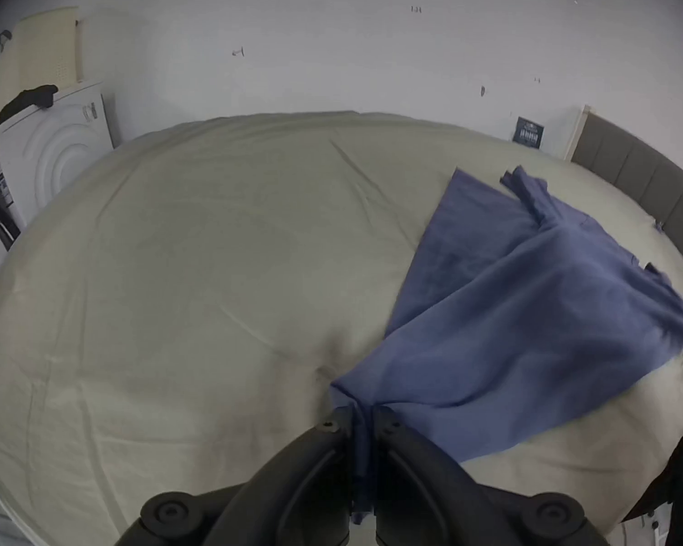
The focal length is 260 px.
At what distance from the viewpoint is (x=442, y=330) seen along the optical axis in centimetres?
15.8

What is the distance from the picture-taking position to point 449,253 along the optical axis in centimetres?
22.8

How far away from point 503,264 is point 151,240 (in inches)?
13.95

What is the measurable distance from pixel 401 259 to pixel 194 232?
0.213 meters

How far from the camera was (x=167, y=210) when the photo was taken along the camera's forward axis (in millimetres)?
282

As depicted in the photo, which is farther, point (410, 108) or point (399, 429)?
point (410, 108)

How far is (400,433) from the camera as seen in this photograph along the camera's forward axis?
0.077 m

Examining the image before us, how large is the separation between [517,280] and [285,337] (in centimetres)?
19.3

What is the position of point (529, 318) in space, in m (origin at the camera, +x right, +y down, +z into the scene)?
(0.147, 0.033, 0.165)

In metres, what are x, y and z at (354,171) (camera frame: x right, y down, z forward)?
(0.017, -0.148, 0.357)

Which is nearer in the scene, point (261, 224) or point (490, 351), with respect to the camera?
point (490, 351)

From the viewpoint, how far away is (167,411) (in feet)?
0.412

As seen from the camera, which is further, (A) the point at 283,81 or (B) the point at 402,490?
(A) the point at 283,81

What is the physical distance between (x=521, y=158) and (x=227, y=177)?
76.7cm

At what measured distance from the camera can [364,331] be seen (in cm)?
17.1

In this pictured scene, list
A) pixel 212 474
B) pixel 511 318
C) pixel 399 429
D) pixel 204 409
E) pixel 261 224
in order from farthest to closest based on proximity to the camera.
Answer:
1. pixel 261 224
2. pixel 511 318
3. pixel 204 409
4. pixel 212 474
5. pixel 399 429

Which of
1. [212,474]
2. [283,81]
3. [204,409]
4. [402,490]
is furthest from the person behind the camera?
[283,81]

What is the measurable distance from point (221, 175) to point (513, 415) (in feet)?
1.430

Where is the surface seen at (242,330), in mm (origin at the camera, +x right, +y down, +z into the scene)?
(-69, 39, 170)

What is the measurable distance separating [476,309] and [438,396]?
0.072 metres

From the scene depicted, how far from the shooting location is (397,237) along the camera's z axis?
0.244 m

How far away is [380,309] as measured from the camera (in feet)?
0.605

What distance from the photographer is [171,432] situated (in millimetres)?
116
